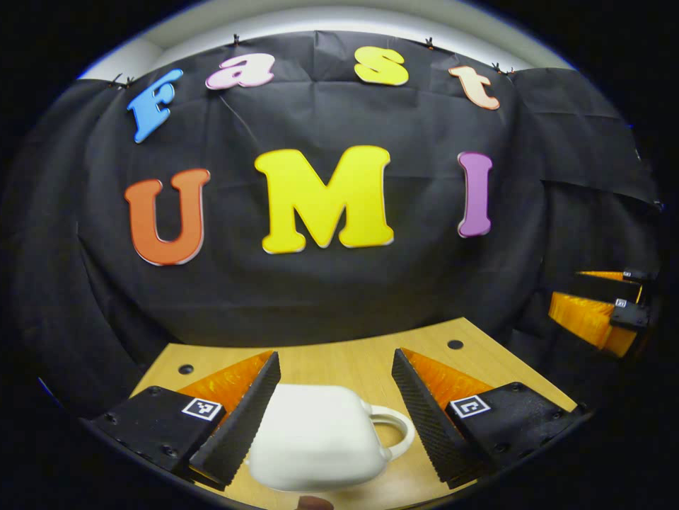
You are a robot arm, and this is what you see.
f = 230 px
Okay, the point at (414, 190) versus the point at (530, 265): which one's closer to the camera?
point at (414, 190)

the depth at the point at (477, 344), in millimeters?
553

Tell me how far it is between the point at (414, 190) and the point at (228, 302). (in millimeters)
602

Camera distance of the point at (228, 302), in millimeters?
544

